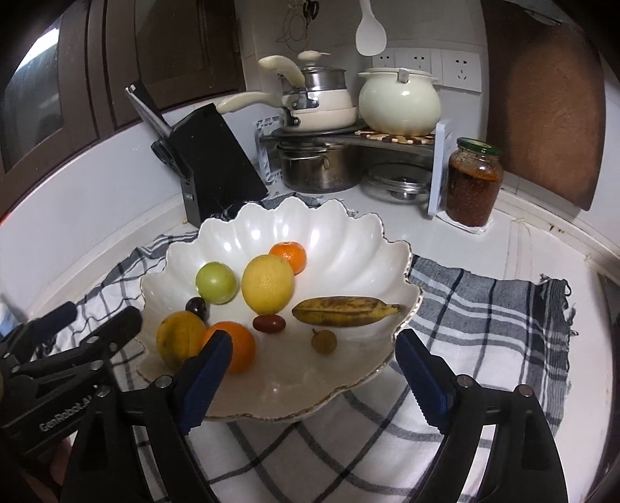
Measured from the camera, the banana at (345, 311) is 8.1 inches away.
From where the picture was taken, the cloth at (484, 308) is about 8.8 inches away.
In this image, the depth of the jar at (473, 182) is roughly 11.8 inches.
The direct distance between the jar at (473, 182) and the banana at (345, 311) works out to 11.8 inches.
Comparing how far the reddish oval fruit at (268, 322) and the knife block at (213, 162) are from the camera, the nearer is the reddish oval fruit.
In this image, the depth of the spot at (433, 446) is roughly 5.2 inches.
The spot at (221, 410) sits 5.2 inches from the camera.
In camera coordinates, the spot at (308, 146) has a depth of 17.1 inches.
